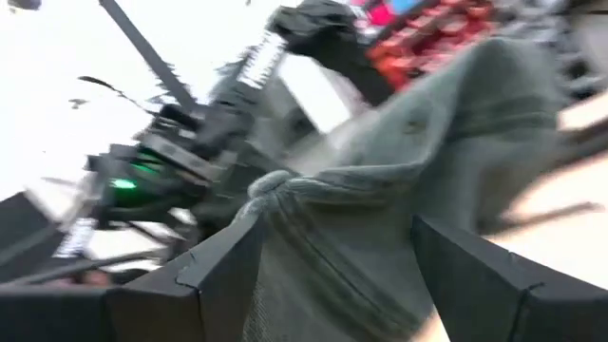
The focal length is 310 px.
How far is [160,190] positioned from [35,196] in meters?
2.251

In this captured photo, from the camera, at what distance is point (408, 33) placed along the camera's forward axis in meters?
1.944

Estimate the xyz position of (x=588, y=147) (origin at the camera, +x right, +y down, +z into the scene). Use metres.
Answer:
(0.426, -0.040, 0.454)

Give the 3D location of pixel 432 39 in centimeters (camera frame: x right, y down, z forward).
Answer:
(81.0, -85.5, 192.7)

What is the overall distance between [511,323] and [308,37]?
0.432 meters

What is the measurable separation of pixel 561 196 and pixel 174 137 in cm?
50.8

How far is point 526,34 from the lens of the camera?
1643 millimetres

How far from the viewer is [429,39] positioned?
6.359ft

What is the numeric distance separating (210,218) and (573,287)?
0.648 ft

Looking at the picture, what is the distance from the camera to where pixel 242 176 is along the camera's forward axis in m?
0.214

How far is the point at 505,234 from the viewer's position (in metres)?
0.436

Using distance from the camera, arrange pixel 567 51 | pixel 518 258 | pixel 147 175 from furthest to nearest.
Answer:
pixel 567 51
pixel 147 175
pixel 518 258

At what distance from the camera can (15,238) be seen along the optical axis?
5.486 feet

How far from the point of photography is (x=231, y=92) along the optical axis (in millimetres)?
325

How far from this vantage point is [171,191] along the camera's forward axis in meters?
0.213

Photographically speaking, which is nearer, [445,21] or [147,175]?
[147,175]

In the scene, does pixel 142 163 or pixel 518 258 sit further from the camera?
pixel 142 163
